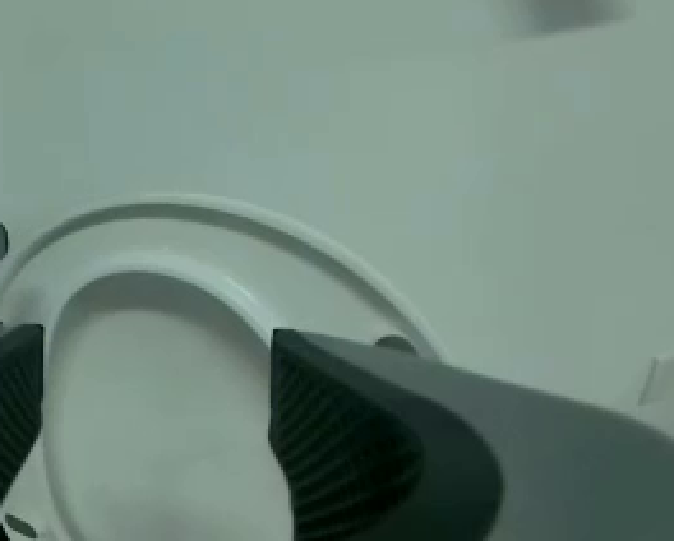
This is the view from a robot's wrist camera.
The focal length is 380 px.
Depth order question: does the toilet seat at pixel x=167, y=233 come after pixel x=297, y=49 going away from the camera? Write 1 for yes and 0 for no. 0
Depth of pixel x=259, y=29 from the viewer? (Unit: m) 0.379 m
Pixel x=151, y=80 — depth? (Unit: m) 0.404 m
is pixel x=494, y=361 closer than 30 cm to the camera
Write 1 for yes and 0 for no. 0
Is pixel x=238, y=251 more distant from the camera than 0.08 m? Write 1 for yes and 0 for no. 1
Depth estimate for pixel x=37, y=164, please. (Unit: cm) 46.4 cm
